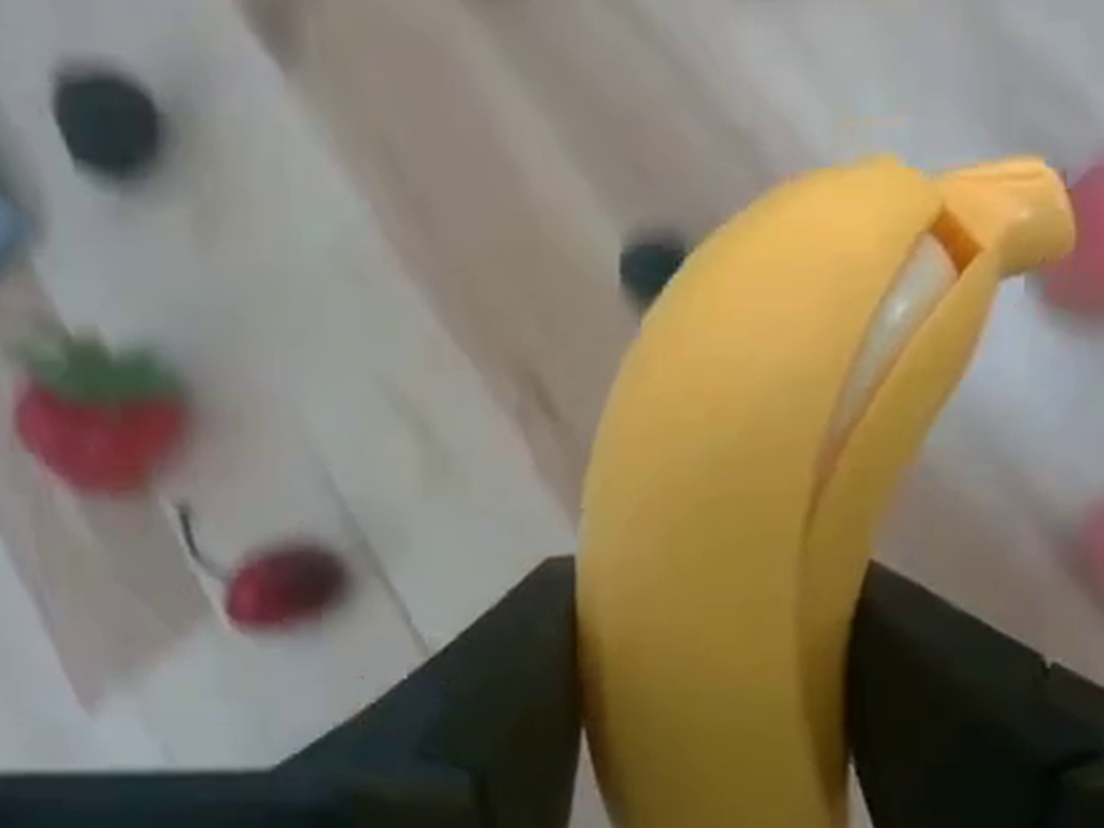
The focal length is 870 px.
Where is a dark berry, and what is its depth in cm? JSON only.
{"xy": [102, 105], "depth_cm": 20.9}
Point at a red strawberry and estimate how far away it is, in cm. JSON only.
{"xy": [102, 411], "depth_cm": 19.4}
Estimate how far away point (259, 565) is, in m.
0.18
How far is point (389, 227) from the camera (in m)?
0.20
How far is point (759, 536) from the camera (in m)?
0.08
